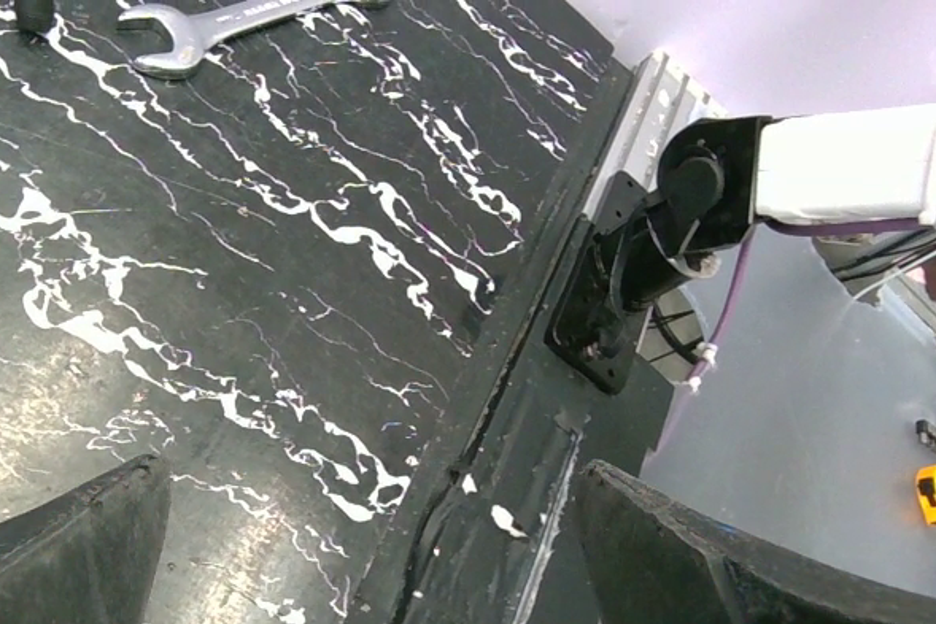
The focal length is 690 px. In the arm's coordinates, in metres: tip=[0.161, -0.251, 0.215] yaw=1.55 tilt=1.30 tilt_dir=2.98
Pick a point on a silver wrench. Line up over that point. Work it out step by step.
Silver wrench: at (202, 32)
Spot straight below the gripper: (168, 572)
Gap right in the picture ≈ -0.021 m, after correcting for the viewing angle (in raw pixels, the point is right of the landing spot)
Gap up in the picture ≈ 0.316 m
Picture right, in the arm's axes = (cos(yaw), sin(yaw)) = (cos(1.55), sin(1.55)) = (0.021, 1.000)
Picture up, in the arm's axes = (-sin(yaw), cos(yaw)) = (-1.000, 0.021)
Move = gap right × picture right + gap up × picture up = -0.021 × (0.021, 1.000) + 0.316 × (-1.000, 0.021) = (-0.316, -0.014) m
Goal = tip + move = (0.161, -0.251) + (-0.316, -0.014) = (-0.155, -0.265) m
Distance to move = √((-0.316)² + (-0.014)²) = 0.316 m
Lined up before moving (within 0.02 m)? 0.316 ≥ 0.02, so no
